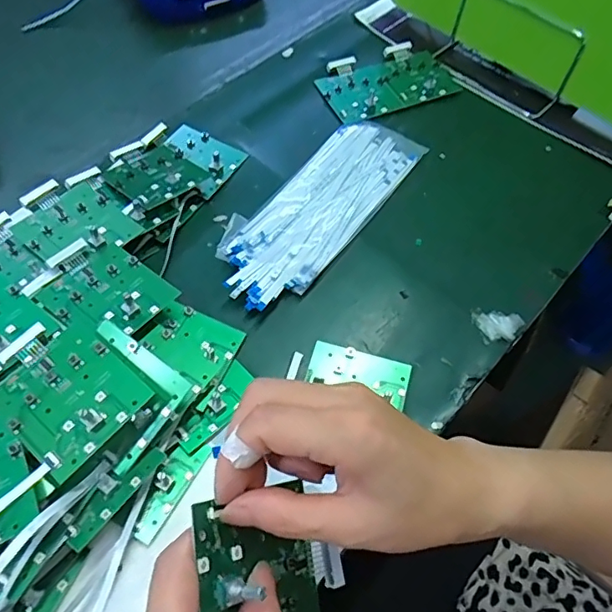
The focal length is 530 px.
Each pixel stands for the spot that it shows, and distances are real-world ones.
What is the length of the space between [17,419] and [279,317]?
0.207 m

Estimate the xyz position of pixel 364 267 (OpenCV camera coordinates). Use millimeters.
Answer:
(55, -36, 495)

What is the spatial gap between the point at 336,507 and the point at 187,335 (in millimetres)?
243

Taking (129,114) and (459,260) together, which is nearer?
(459,260)

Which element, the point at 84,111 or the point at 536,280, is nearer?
the point at 536,280

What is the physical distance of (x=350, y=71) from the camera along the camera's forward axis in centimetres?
63.3

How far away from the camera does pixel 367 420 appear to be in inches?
8.56

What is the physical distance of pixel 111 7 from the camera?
67.6cm

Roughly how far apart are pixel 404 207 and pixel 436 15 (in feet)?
1.182

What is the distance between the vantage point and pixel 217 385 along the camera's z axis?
0.409m

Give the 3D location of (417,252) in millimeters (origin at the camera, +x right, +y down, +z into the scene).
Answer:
(106, -50, 504)

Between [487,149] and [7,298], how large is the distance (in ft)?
1.604

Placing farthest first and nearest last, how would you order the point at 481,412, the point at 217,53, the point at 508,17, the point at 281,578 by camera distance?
1. the point at 481,412
2. the point at 217,53
3. the point at 508,17
4. the point at 281,578

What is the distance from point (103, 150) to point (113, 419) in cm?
33.1

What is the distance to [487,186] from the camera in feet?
1.806

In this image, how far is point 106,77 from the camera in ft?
2.067

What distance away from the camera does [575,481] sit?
0.262 m

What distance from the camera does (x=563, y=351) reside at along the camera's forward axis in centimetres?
118.1

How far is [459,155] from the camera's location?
569 millimetres

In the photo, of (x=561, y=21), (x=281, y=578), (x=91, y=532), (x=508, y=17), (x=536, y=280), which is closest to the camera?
(x=281, y=578)

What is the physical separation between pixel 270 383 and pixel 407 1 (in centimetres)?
71.2

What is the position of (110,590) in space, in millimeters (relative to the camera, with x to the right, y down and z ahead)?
(-125, 182, 340)

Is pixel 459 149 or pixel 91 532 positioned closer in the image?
pixel 91 532
